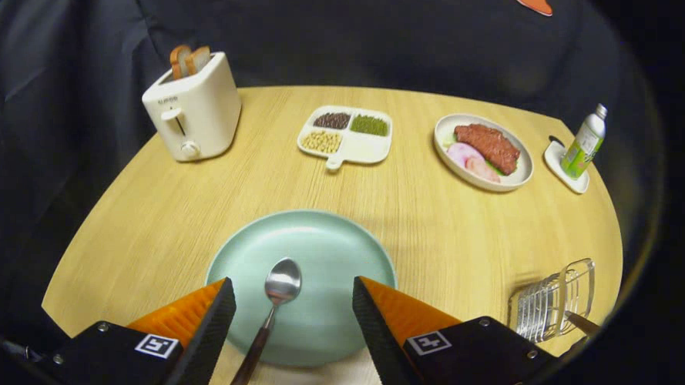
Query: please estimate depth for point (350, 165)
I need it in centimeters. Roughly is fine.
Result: Approximately 42 cm
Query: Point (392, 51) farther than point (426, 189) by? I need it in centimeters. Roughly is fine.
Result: Approximately 18 cm
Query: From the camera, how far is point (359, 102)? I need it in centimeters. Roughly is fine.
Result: Approximately 58 cm
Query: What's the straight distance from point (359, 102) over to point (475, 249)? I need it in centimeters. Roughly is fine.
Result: Approximately 46 cm
